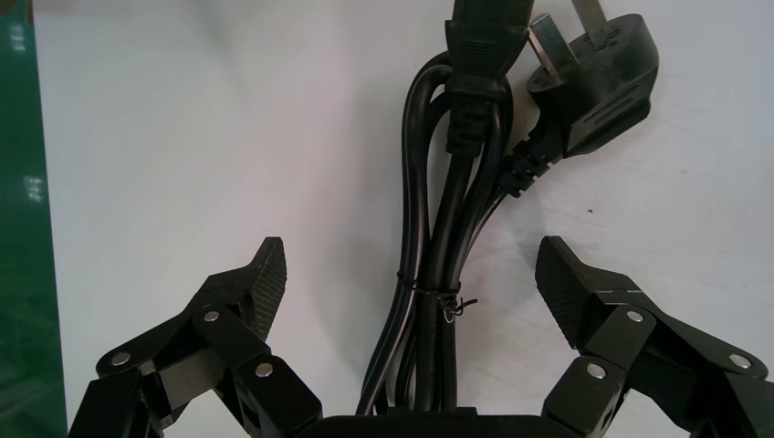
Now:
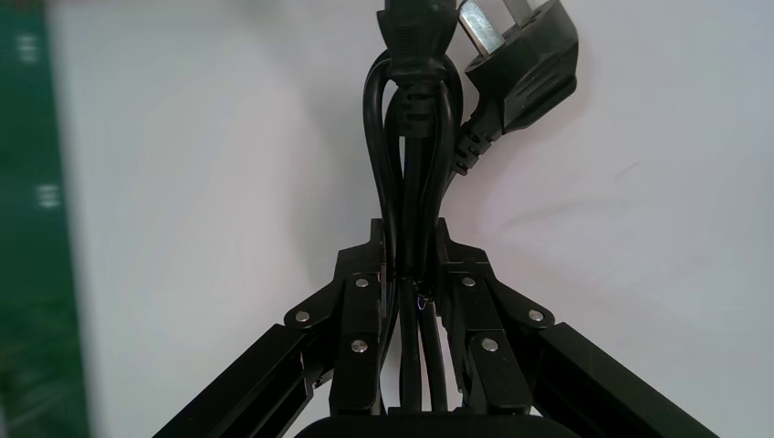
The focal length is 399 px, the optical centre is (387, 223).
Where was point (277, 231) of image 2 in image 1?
[210, 246]
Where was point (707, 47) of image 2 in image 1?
hidden
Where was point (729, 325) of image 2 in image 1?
hidden
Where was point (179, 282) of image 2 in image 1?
[111, 296]
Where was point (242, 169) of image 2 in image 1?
[173, 180]
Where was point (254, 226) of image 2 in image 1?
[186, 241]
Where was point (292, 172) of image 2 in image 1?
[223, 186]
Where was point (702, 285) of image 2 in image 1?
hidden
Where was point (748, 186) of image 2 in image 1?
[665, 219]
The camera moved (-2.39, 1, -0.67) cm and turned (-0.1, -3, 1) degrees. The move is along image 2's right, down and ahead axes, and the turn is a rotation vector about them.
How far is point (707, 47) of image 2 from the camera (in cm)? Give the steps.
Same point in image 1: hidden, so can't triangulate
Depth by eye ~ 13.8 cm
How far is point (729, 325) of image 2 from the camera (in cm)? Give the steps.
Same point in image 1: hidden, so can't triangulate
Depth by eye ~ 15.4 cm
